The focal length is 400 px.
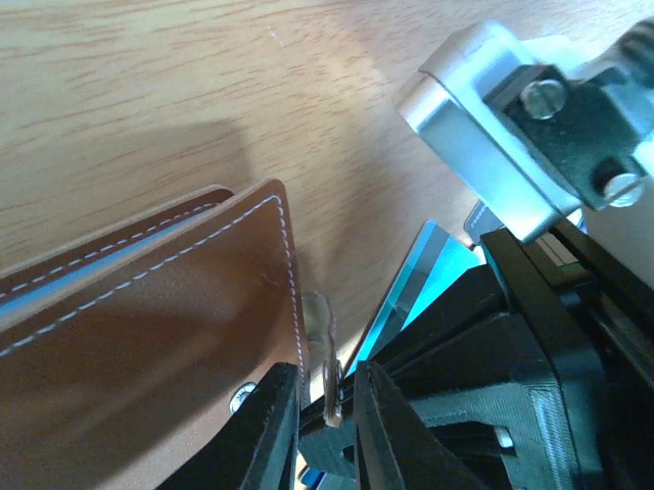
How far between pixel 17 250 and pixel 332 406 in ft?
0.289

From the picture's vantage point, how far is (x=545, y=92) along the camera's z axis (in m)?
0.061

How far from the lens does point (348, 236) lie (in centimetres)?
13.0

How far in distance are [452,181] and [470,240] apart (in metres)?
0.041

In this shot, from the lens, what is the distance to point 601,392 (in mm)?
78

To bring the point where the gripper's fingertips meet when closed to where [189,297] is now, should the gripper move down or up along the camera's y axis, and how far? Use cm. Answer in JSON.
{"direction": "up", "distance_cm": 2.1}

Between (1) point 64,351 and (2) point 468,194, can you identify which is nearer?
(1) point 64,351

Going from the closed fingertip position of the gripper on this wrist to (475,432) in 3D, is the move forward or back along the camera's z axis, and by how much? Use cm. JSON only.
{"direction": "forward", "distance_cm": 2.1}

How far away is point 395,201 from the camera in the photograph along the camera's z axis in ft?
0.456

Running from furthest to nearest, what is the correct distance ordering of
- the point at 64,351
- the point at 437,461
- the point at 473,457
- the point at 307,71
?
the point at 473,457, the point at 307,71, the point at 64,351, the point at 437,461

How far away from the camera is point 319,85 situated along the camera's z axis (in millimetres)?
102

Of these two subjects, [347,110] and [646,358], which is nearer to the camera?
[646,358]

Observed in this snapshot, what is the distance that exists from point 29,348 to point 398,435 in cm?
6.6

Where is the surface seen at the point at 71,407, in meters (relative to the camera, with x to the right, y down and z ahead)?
(-0.051, 0.034, 0.081)

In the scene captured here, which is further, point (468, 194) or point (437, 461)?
point (468, 194)

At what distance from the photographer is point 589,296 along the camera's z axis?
0.313ft

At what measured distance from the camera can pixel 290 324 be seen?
120 millimetres

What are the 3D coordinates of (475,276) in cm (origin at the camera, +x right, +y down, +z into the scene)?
(4.5, 1.0, 11.8)

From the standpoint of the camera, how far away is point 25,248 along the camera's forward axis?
74 mm

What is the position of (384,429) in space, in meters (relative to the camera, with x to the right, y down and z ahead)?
(0.010, 0.030, 0.063)

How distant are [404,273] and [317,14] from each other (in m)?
0.098

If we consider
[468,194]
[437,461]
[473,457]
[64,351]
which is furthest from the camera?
[468,194]

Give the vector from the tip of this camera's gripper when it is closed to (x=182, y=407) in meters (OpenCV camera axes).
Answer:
(-0.036, 0.008, 0.004)

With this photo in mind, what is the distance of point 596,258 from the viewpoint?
0.101m

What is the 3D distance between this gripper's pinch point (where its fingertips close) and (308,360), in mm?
32

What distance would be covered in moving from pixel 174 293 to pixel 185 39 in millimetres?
52

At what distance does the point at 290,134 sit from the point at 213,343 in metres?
0.056
